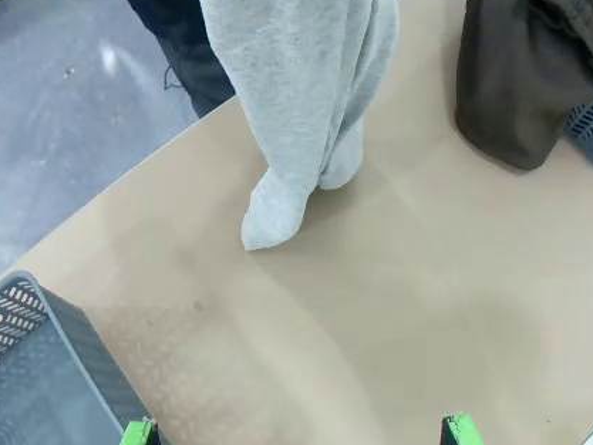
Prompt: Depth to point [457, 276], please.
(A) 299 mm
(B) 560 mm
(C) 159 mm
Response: B

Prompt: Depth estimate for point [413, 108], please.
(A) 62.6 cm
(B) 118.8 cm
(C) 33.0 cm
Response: A

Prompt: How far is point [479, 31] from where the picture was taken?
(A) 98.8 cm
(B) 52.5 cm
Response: B

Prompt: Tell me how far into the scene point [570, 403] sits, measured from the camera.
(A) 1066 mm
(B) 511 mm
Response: B

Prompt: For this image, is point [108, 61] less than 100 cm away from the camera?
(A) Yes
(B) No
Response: B

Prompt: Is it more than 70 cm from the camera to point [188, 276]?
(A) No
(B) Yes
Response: A

